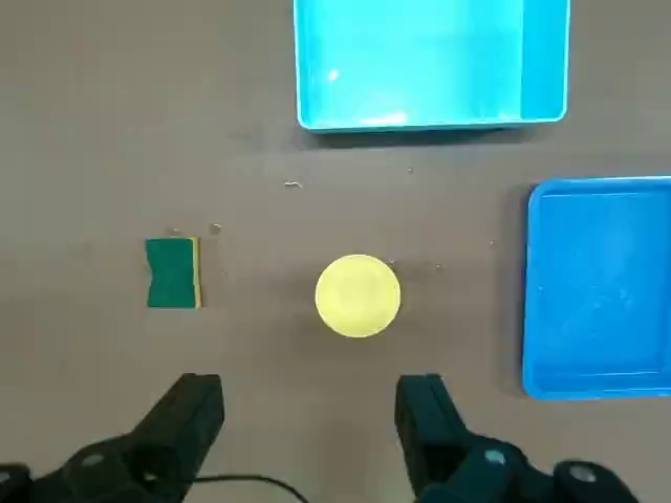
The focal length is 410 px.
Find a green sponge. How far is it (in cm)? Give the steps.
Location: (171, 256)
Edges: (172, 238), (174, 307)
Apparent size = √((174 - 172)² + (307 - 238)²) = 69 px
Real size ≈ 10.5 cm
Depth = focal length · real size / apparent size = 410 · 10.5 / 69 = 62.4 cm
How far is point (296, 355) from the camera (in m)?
0.629
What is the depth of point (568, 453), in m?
0.660
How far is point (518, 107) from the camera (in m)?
0.582
